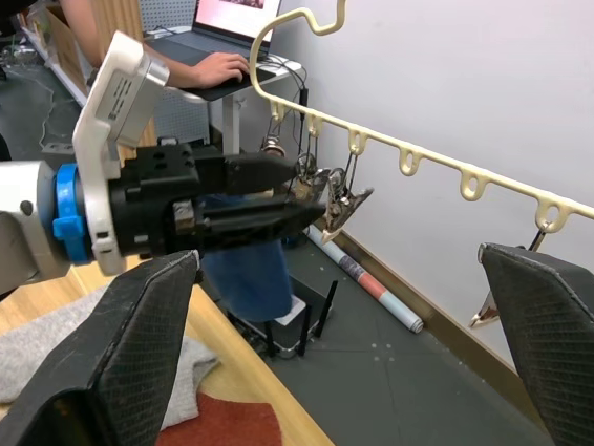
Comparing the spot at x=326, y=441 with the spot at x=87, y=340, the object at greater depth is the spot at x=326, y=441.
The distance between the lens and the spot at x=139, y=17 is 45.0 cm.
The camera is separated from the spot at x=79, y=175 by 20.5 cm.
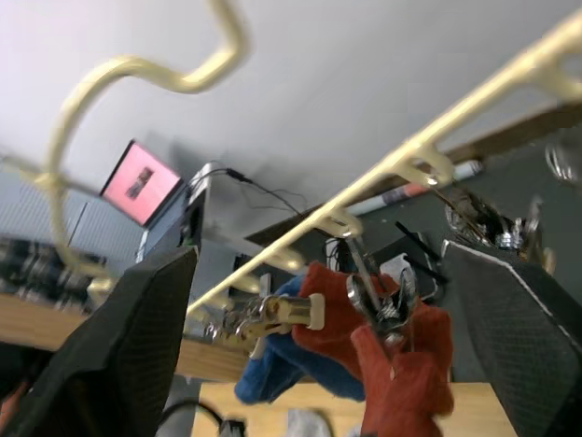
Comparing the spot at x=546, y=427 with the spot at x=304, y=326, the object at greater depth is the spot at x=304, y=326.
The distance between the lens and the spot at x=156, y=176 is 122.7 cm.
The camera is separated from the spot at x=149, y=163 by 120.7 cm.
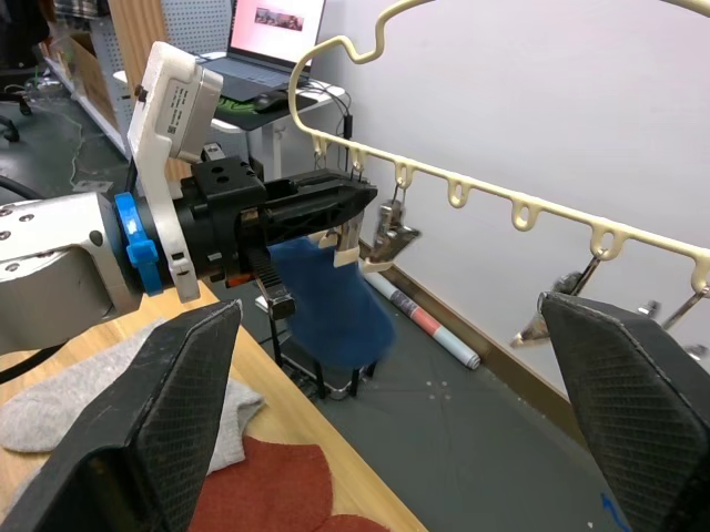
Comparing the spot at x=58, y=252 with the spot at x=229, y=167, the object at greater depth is the spot at x=229, y=167.
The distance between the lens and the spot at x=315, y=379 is 111.2 cm.
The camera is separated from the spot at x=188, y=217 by 20.8 cm.
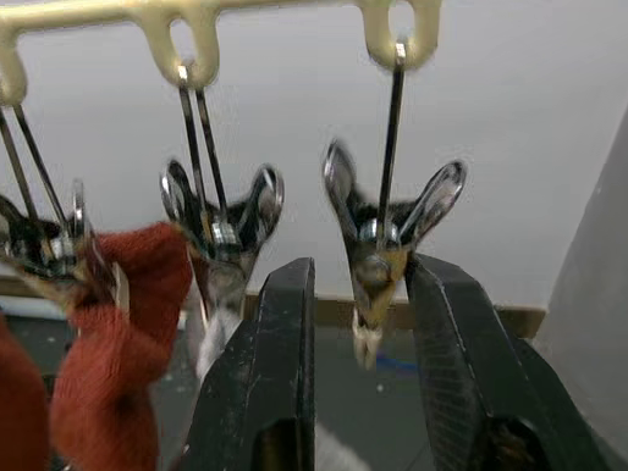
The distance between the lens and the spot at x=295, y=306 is 7.9 cm.
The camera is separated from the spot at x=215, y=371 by 6.9 cm.
